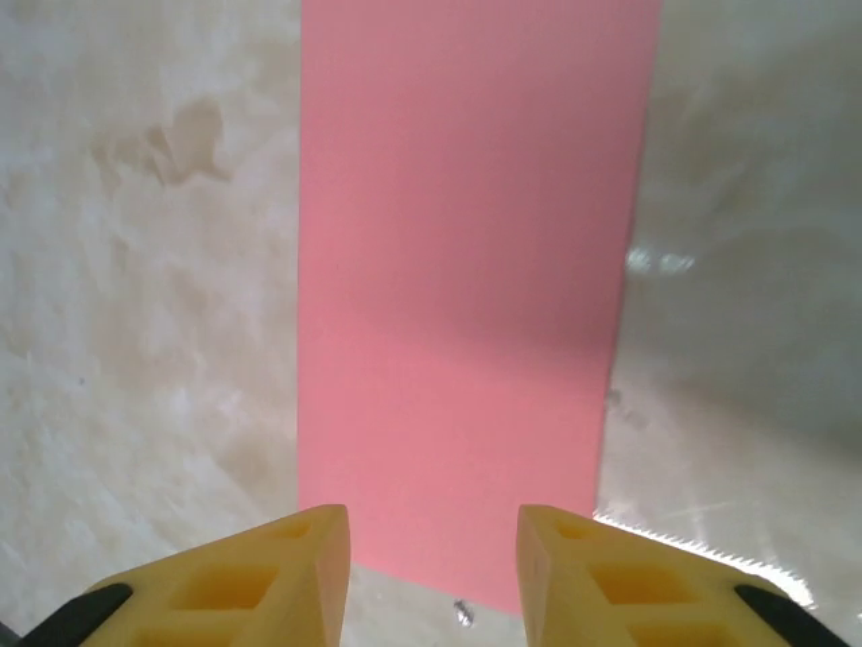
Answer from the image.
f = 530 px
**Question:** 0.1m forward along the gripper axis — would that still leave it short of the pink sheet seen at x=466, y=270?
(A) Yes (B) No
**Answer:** B

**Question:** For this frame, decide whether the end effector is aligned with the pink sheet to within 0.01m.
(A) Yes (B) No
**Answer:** B

